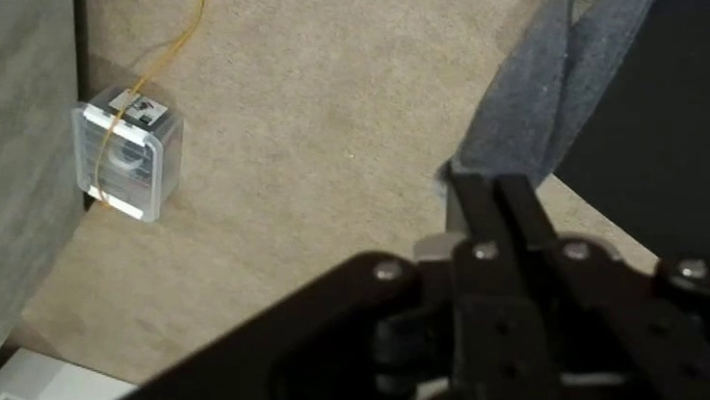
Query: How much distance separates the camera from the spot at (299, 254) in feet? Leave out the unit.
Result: 6.4
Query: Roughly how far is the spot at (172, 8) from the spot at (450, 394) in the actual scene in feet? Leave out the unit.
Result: 5.1
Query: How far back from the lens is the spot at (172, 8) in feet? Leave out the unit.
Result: 5.1
